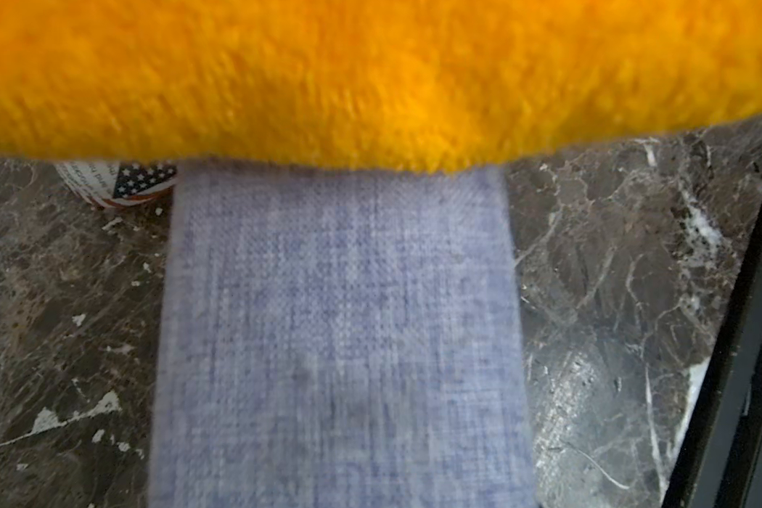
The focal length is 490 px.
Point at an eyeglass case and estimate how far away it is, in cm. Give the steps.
Location: (341, 415)
Endpoints: (152, 423), (528, 423)
Size in pixels = 528 - 152 = 376 px
True size ~ 5.6 cm
Distance from the camera = focal length * true size / size in pixels = 490 * 5.6 / 376 = 7.3 cm
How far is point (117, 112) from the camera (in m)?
0.06
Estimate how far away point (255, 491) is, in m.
0.07
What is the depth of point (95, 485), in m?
0.18
